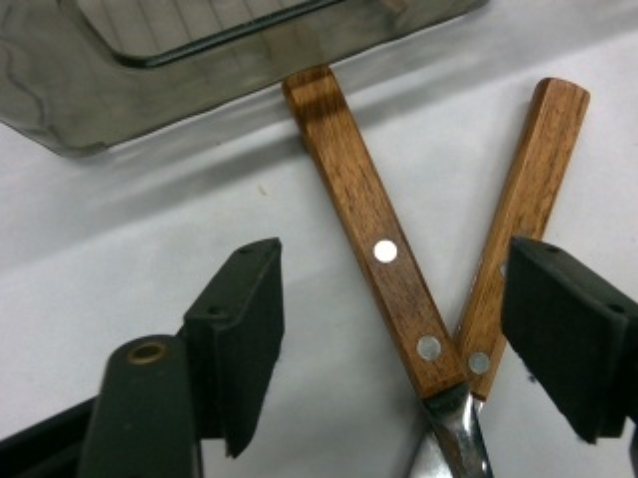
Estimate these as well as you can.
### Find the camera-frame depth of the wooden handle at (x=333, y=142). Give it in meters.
0.123 meters

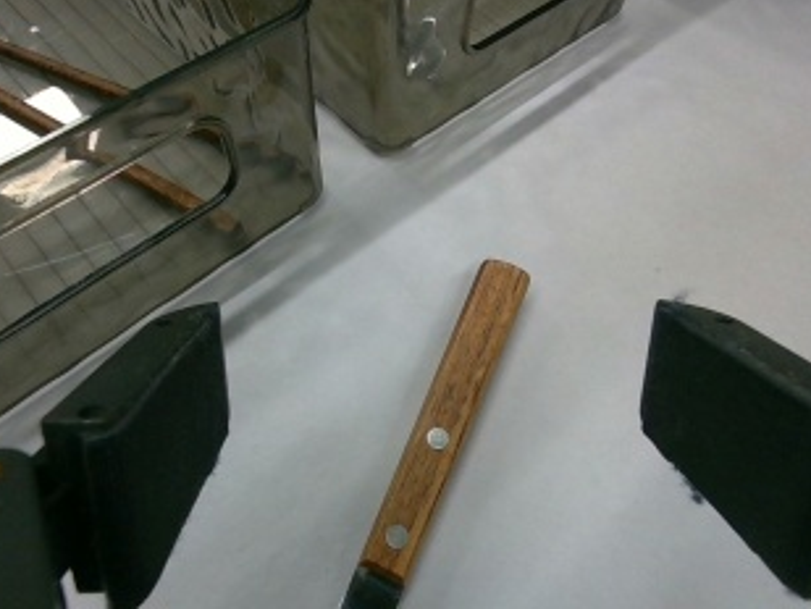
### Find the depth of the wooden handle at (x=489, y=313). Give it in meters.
0.174 meters

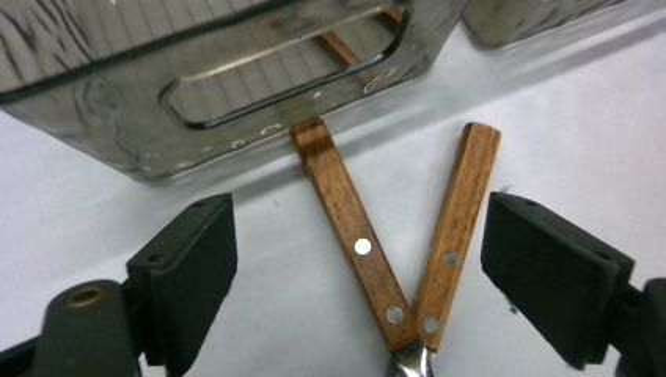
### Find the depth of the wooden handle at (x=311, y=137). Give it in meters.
0.148 meters

